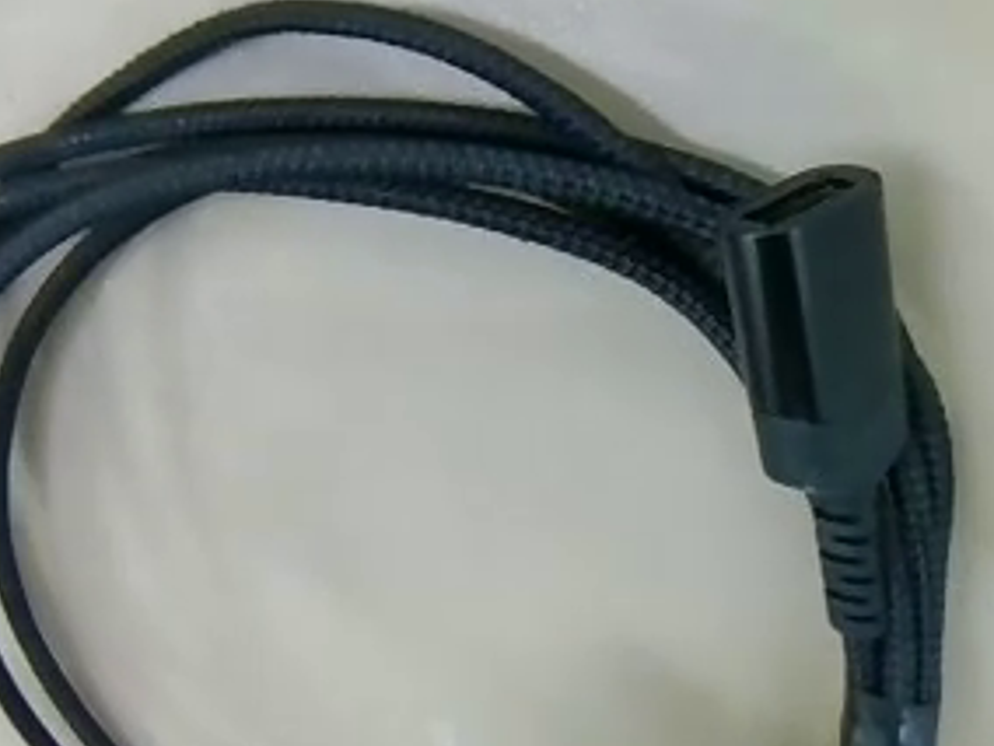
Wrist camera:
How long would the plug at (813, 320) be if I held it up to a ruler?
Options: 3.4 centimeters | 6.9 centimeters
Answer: 3.4 centimeters
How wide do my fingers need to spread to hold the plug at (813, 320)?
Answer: 1.6 centimeters
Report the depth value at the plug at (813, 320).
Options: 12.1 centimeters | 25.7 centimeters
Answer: 12.1 centimeters
